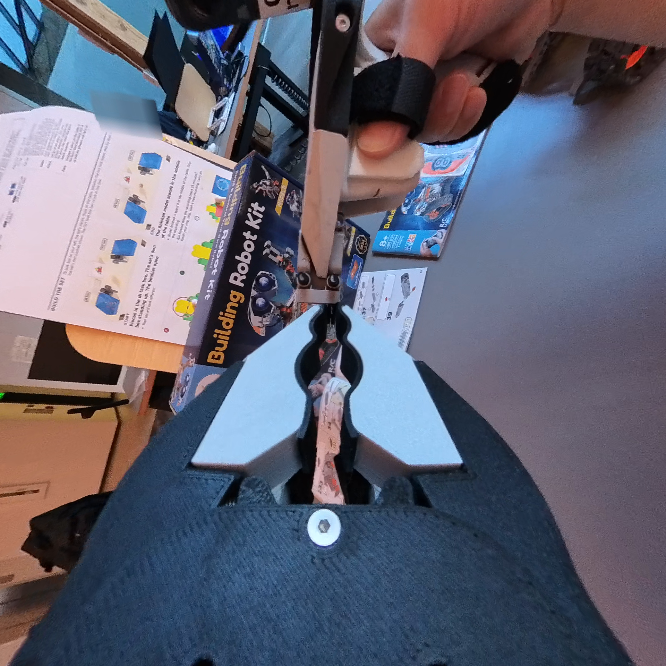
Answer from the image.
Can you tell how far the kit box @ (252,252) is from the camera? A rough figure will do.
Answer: 34 cm
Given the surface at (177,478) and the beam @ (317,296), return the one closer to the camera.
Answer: the surface at (177,478)
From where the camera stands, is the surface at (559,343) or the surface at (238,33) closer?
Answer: the surface at (559,343)
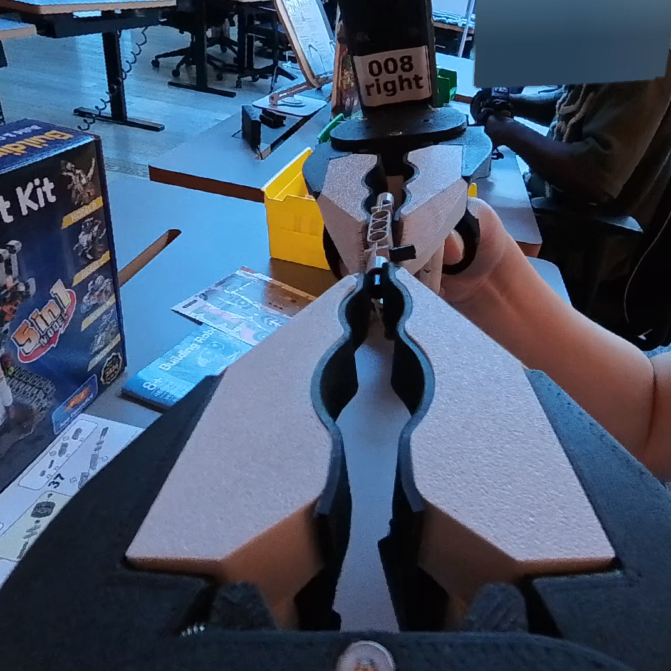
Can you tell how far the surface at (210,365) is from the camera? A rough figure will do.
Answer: 53 cm
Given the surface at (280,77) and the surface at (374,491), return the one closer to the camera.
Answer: the surface at (374,491)
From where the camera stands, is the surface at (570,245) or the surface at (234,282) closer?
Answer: the surface at (234,282)
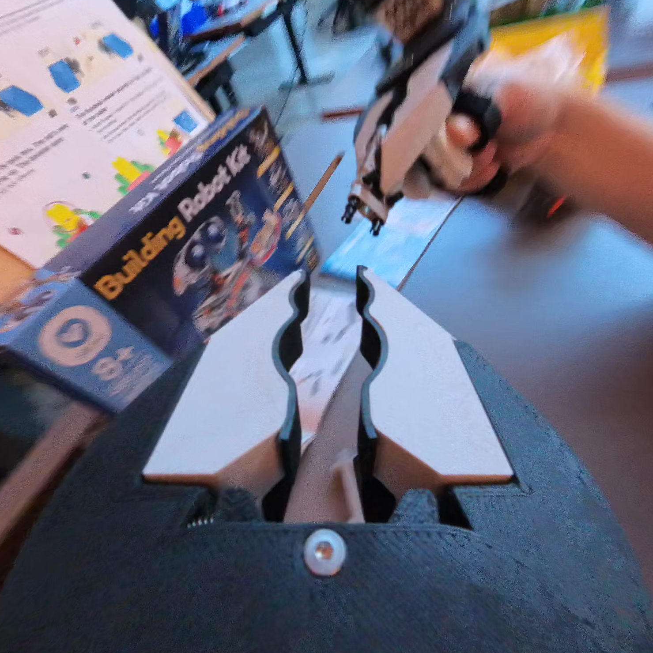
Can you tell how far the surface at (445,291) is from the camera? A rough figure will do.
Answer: 43 cm
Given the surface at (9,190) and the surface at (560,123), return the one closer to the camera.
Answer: the surface at (560,123)
